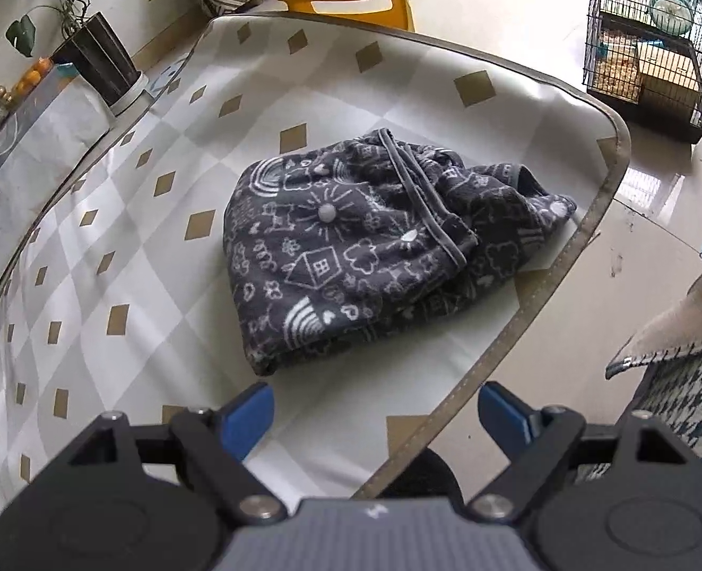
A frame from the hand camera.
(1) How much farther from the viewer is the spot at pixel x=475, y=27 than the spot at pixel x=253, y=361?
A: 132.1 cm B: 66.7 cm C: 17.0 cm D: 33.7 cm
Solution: B
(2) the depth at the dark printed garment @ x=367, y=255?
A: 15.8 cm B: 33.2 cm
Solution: B
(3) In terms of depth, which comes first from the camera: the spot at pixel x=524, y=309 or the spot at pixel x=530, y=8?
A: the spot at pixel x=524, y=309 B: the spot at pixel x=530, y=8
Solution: A
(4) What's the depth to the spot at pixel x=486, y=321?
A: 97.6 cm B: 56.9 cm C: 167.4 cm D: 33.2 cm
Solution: D
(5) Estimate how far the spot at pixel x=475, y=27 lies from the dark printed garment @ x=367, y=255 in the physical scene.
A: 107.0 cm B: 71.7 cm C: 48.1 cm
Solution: A
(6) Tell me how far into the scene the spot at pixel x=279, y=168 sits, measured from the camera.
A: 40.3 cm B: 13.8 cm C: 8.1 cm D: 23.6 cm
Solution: A
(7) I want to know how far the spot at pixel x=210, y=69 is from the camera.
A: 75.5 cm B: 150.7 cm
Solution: A
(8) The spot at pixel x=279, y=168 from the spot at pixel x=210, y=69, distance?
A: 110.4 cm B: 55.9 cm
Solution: B
